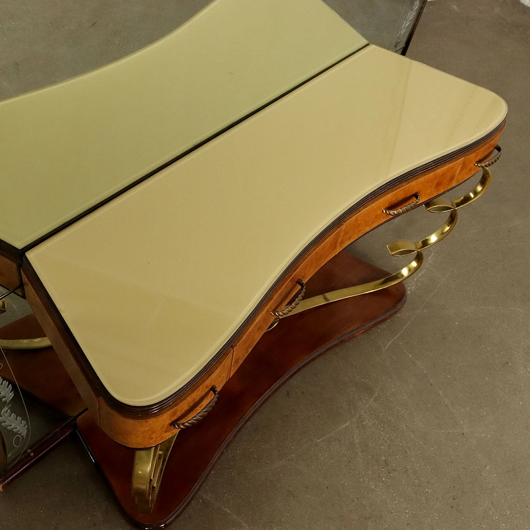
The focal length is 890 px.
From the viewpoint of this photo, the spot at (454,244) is three hundred fourteen centimetres away.
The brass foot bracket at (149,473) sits one hundred ninety-nine centimetres from the camera.
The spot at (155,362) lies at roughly one hundred eighty-one centimetres from the camera.
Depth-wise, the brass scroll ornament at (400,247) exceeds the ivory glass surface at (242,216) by fifty-four centimetres.
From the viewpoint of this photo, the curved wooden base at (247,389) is two hundred fifty-one centimetres away.
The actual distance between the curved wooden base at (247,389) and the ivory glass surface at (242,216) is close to sixty-five centimetres.
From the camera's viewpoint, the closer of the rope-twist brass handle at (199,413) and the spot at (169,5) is the rope-twist brass handle at (199,413).
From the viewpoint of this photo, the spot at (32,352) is two hundred forty-five centimetres away.
